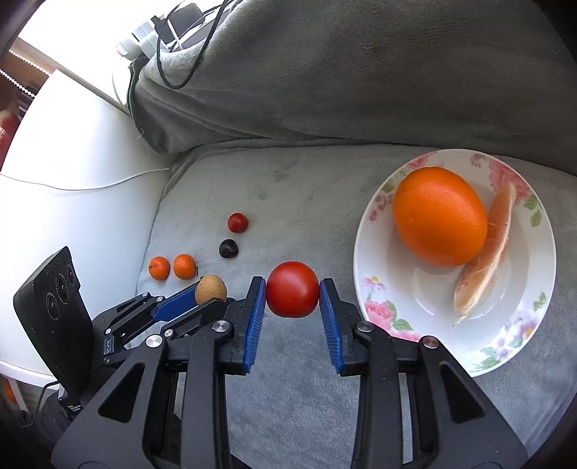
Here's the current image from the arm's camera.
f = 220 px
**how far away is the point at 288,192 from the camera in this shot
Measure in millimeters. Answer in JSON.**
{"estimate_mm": 255}

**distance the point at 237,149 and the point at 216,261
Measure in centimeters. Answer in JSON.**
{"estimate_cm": 18.2}

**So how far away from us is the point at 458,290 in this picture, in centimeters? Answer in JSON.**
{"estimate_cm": 11.8}

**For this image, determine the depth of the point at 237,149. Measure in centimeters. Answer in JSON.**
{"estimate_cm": 33.9}

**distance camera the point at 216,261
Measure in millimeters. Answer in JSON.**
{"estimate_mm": 281}

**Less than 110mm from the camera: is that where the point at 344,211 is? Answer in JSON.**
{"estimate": false}

